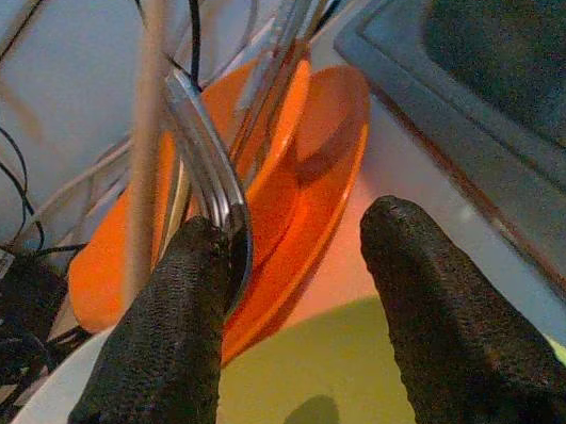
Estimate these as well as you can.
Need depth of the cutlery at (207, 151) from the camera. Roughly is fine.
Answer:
It's about 4 inches away.
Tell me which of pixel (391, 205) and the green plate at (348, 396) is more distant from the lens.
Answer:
The green plate at (348, 396) is more distant.
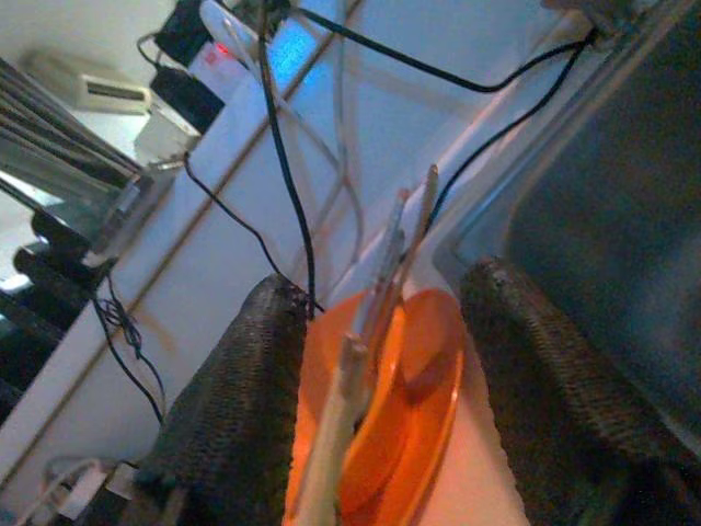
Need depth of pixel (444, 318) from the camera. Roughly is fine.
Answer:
It's about 12 inches away.
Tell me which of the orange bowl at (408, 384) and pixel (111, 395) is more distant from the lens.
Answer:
Pixel (111, 395) is more distant.
